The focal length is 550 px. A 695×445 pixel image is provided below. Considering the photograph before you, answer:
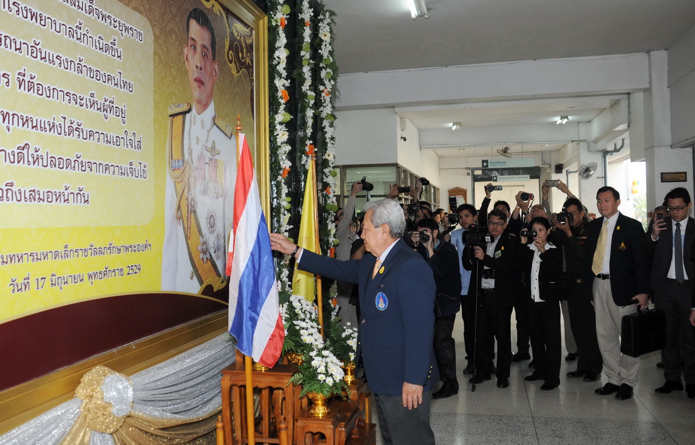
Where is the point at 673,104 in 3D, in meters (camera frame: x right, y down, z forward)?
(4.44, -1.60, 7.45)

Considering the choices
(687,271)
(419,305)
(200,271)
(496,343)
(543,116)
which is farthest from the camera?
(543,116)

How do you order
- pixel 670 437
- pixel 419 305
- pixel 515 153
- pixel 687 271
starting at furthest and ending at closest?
pixel 515 153 > pixel 687 271 > pixel 670 437 > pixel 419 305

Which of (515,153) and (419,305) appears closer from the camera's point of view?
(419,305)

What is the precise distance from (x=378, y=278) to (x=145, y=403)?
114cm

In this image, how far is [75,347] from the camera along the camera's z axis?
1.98 m

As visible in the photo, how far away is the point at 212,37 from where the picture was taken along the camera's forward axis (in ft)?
9.82

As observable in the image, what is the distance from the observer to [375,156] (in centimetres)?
991

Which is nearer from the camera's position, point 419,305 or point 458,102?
point 419,305

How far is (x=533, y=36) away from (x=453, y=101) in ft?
5.60

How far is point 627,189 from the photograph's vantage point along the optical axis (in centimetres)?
1311

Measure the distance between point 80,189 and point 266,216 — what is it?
5.19 feet

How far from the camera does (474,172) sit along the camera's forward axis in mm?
16719

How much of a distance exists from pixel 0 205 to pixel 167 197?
36.1 inches

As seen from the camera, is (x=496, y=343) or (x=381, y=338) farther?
(x=496, y=343)

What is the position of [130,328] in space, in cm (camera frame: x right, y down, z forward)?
(-91, 44, 230)

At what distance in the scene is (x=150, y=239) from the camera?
2.43 meters

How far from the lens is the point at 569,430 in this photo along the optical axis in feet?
12.8

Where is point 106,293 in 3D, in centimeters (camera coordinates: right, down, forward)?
(-94, 28, 214)

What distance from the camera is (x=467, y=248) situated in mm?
5102

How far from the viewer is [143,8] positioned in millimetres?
2404

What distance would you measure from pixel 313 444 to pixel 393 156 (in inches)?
297

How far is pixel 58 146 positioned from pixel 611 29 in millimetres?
6662
